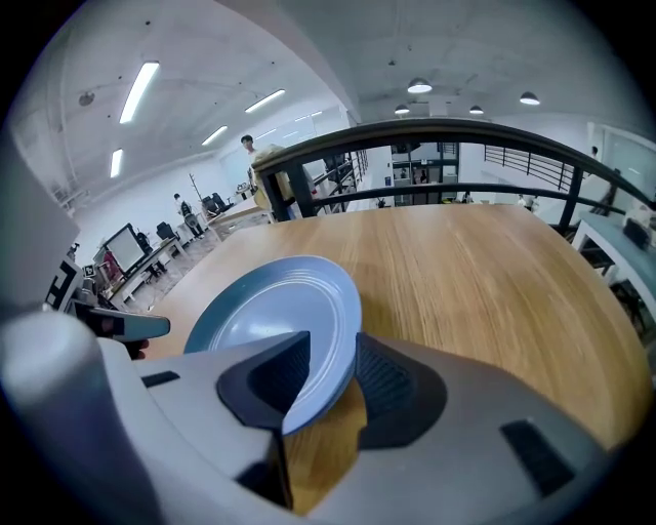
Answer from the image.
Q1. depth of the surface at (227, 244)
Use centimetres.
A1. 56.5 cm.

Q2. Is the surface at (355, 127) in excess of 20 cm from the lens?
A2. Yes.

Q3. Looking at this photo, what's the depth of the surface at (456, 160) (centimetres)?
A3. 452.6 cm.

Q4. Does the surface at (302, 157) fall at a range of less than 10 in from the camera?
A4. No.

